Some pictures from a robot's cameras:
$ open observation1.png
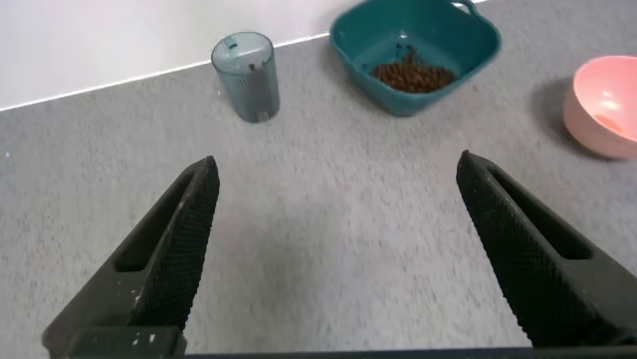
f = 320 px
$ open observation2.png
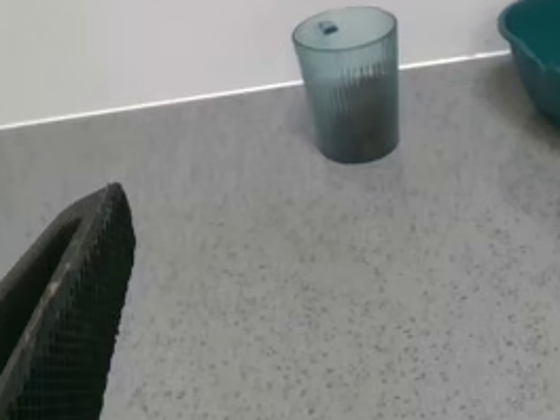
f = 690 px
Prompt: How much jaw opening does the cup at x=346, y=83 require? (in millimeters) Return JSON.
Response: {"result_mm": 75}

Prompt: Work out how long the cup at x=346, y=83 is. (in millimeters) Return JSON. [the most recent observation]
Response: {"result_mm": 130}

